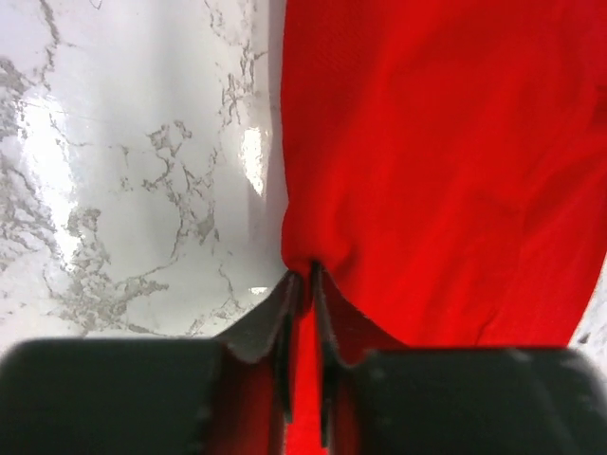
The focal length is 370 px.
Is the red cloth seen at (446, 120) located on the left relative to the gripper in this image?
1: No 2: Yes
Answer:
1
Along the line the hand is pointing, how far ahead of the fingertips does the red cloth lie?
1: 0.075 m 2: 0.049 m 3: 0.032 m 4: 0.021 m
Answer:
2
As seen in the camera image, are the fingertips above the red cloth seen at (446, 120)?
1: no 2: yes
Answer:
1
